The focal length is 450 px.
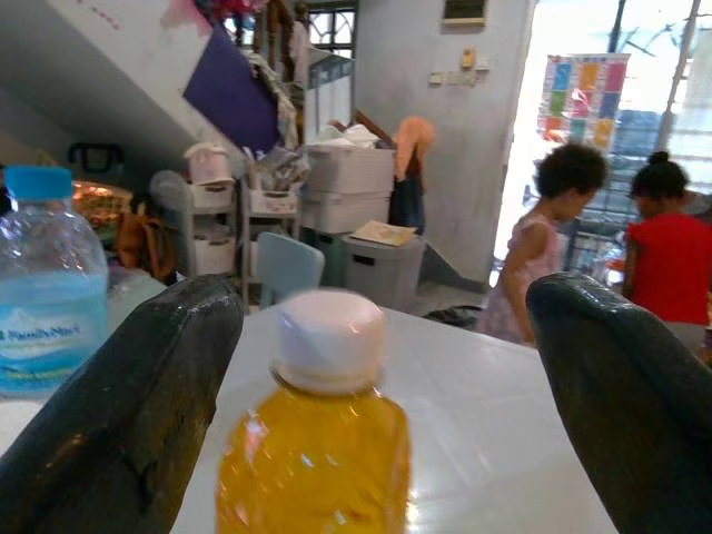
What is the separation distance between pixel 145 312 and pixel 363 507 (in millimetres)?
76

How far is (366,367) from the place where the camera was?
0.369ft

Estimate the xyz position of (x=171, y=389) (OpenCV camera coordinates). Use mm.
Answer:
(-26, 18, 65)

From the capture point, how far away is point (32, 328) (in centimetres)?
24.2

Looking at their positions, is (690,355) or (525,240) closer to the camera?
(690,355)

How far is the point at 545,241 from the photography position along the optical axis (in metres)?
1.17

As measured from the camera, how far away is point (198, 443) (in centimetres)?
7.8

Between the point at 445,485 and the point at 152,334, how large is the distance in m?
0.33

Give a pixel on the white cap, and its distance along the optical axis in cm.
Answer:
[330, 339], 10.7 cm

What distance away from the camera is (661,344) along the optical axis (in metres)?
0.07

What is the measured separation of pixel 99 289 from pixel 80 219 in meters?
0.04

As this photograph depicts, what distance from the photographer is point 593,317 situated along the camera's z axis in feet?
0.25

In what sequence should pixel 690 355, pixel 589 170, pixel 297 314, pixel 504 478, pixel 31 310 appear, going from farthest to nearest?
1. pixel 589 170
2. pixel 504 478
3. pixel 31 310
4. pixel 297 314
5. pixel 690 355

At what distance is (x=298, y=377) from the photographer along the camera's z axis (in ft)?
0.37

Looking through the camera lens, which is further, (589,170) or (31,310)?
(589,170)

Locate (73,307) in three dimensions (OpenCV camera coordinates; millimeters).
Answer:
(-156, 25, 249)

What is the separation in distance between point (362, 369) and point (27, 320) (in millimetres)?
220

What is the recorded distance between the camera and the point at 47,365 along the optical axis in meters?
0.25
